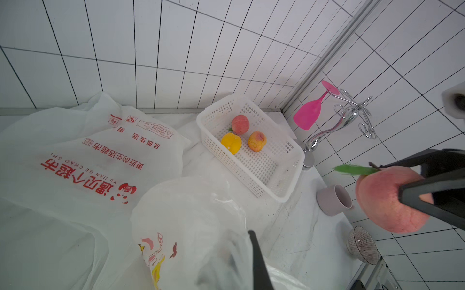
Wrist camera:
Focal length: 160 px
To separate the mug from the yellow fruit at column 231, row 141 by inserting the gripper between them, on which side of the yellow fruit at column 231, row 141 does it enter in the image, left or right?
=> right
A caption banner slides in from one edge of the photo. From which edge, bottom or top, must it come to cover the mug before the yellow fruit at column 231, row 141?
=> bottom
Comparing the white basket at column 268, row 169 with the mug, is it an error to call the white basket at column 268, row 169 the larger one?
=> no
After exchanging the positions of the peach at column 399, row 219 and the mug, would the camera see the mug as the nearer of the two?
=> yes
A hand sweeping in sideways from the right side of the frame would come level with which one first, the yellow fruit at column 231, row 141 or the peach?
=> the peach
